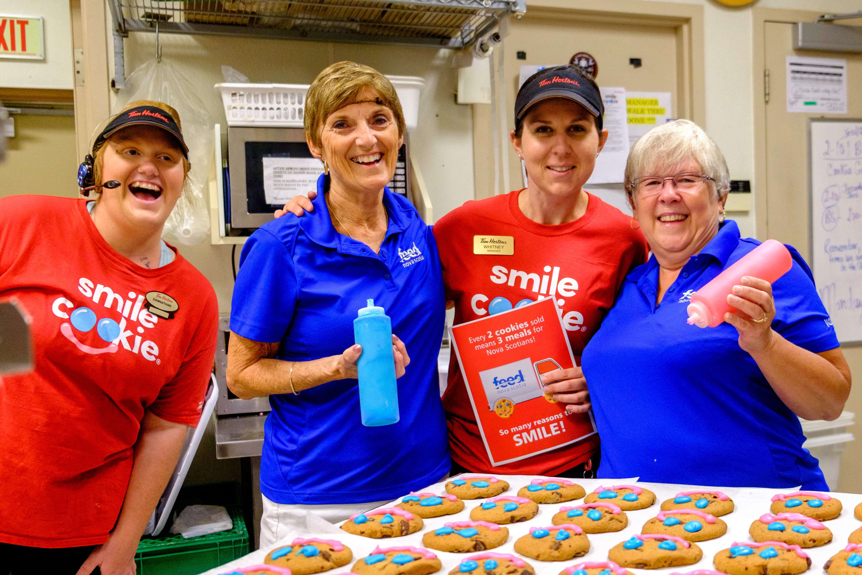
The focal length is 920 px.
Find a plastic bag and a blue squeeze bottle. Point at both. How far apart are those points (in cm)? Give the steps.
Plastic bag: at (195, 139), depth: about 281.7 cm
Blue squeeze bottle: at (376, 367), depth: about 154.4 cm
Gap in the image plane: about 86.1 cm
Depth gap = 281.7 - 154.4 = 127.3 cm
Distance = sqrt(gap in the image plane^2 + depth gap^2) = sqrt(86.1^2 + 127.3^2) = 153.7 cm
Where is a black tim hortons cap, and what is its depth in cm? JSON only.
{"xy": [143, 119], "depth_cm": 176.5}
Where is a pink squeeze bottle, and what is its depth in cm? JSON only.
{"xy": [733, 276], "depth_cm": 153.1}
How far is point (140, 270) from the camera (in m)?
1.824
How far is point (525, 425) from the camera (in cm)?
182.2
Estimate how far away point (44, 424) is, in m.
1.698
